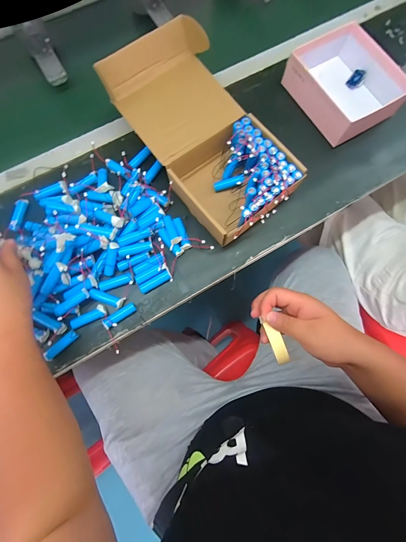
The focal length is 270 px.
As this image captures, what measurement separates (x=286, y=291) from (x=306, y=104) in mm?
346

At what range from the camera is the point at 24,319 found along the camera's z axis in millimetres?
325

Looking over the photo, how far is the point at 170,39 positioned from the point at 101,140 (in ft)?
0.616

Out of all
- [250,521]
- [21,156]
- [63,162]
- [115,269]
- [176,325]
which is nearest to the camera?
[250,521]

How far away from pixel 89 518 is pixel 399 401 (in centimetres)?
38.6

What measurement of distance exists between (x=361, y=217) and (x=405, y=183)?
16.0 centimetres

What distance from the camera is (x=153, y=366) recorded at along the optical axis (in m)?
0.530

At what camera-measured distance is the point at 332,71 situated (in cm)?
49.9

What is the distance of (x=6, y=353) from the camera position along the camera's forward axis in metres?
0.302

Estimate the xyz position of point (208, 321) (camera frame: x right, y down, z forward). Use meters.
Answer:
(0.024, 0.204, 1.073)

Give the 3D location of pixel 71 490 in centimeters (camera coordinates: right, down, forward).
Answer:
(-15.0, 24.9, 30.5)

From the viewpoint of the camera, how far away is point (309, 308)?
33.9 centimetres

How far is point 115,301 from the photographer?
0.388 m

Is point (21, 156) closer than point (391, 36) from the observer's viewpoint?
No

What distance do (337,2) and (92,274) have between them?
944 mm

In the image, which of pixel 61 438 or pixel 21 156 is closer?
pixel 61 438

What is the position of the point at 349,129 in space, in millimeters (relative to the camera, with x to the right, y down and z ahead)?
(233, -226, 426)

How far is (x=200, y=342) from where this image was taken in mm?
857

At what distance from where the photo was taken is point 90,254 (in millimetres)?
403

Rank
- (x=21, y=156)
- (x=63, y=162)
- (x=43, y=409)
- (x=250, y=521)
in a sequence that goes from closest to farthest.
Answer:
(x=250, y=521) < (x=43, y=409) < (x=63, y=162) < (x=21, y=156)

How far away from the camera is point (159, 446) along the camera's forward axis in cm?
46.5

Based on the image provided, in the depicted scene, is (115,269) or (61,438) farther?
(115,269)

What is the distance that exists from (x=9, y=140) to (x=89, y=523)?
2.365 ft
